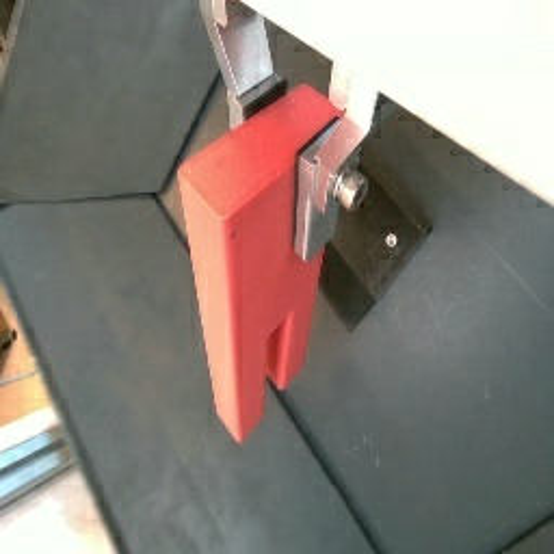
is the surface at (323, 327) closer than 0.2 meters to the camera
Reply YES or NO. NO
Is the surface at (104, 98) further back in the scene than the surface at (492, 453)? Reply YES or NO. YES
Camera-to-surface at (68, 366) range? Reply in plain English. The surface at (68, 366) lies at roughly 0.400 meters from the camera.
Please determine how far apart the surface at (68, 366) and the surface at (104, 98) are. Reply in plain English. The vector from the surface at (68, 366) to the surface at (104, 98) has a length of 0.255 meters.
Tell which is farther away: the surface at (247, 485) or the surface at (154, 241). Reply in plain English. Between the surface at (247, 485) and the surface at (154, 241), the more distant from the lens is the surface at (154, 241).
